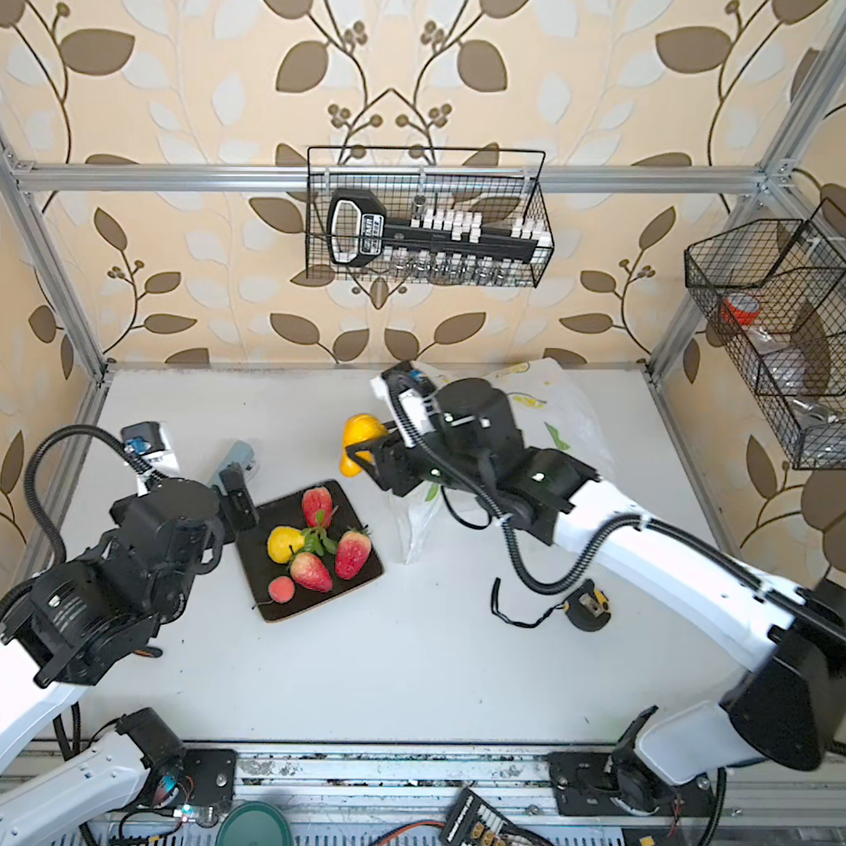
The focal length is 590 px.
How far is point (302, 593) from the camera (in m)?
0.902
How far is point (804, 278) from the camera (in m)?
0.829
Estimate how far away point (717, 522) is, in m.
1.046
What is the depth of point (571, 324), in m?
1.173
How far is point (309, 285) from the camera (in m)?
1.108
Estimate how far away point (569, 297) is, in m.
1.129
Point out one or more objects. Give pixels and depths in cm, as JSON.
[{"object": "pink fake peach", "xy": [282, 588], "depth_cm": 88.6}, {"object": "small black strap tool", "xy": [587, 608], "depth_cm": 86.9}, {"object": "red cap plastic bottle", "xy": [780, 361], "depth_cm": 71.6}]
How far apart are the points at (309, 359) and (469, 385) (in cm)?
68.4
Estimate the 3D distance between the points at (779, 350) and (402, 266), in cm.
49.7
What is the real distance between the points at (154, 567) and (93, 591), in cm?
4.7
